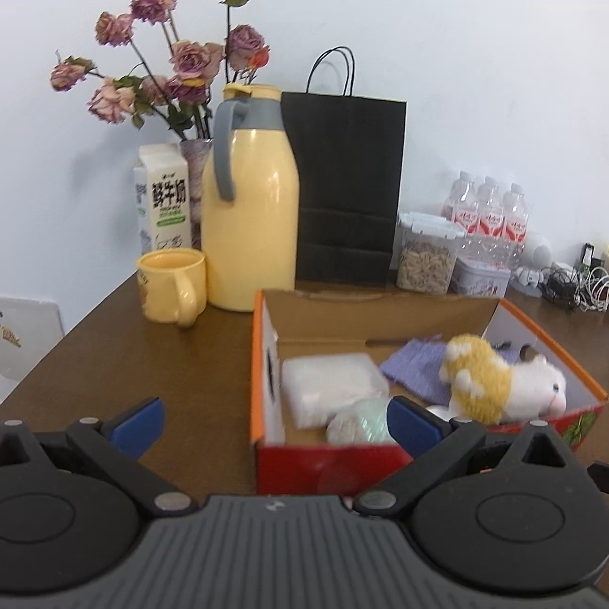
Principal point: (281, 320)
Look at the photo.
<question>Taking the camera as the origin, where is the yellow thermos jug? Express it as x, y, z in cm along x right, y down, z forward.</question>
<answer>-3.6, -13.0, 43.0</answer>
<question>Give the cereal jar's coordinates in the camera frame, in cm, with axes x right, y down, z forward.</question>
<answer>25.7, -9.6, 55.5</answer>
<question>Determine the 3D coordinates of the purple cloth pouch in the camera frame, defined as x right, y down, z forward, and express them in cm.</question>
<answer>15.3, 5.9, 36.4</answer>
